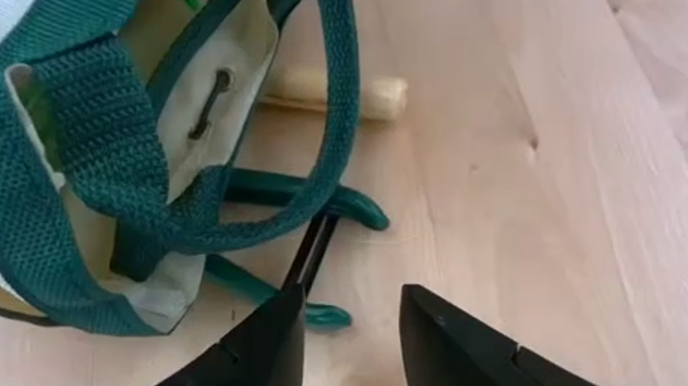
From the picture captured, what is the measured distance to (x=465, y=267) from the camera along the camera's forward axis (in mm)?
182

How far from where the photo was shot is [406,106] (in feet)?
0.708

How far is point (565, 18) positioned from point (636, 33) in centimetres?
2.9

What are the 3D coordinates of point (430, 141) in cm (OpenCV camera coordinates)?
(3.6, -2.1, 20.7)

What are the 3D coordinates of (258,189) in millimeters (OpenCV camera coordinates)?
(-34, -1, 188)

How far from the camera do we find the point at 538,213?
0.188m

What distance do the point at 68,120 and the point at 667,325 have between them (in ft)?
0.614

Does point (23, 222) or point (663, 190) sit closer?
point (23, 222)

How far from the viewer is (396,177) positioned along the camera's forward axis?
0.660 ft

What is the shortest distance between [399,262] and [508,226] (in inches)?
1.70

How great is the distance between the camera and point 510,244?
0.184 meters

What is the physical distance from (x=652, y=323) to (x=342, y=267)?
0.350 feet

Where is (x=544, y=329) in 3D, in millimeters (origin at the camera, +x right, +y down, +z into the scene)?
(69, 47, 169)

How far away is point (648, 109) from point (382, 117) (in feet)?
0.342

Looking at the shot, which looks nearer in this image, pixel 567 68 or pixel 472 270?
pixel 472 270

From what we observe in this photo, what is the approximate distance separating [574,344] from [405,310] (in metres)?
0.096

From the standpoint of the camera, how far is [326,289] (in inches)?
7.21

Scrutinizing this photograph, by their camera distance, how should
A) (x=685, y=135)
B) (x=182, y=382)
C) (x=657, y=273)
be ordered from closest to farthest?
(x=182, y=382), (x=657, y=273), (x=685, y=135)

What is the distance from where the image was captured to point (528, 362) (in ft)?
0.229

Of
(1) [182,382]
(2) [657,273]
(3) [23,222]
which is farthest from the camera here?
(2) [657,273]

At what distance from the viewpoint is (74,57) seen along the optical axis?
0.089 metres

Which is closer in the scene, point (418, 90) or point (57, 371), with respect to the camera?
point (57, 371)

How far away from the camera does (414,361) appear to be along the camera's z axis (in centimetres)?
9.4
